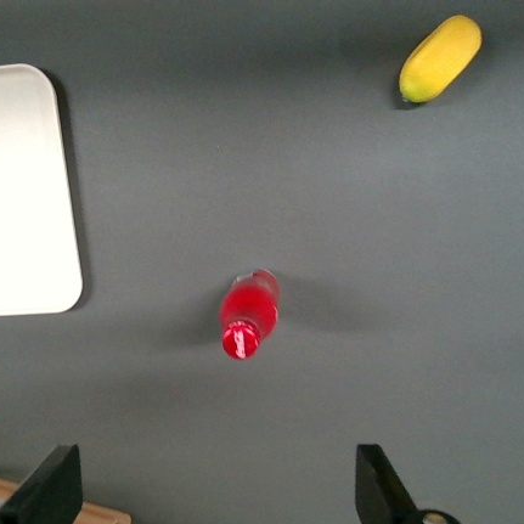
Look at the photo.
[request] Can you tell me if the yellow lemon is narrow enough for a gripper that opens to 3.2 cm? Answer yes or no.
[reply] no
[request] Which direction, right or left, gets the yellow lemon over to the coke bottle?
[reply] left
[request] As seen in the frame, should the coke bottle be carried up or down to reach the yellow lemon?
[reply] up
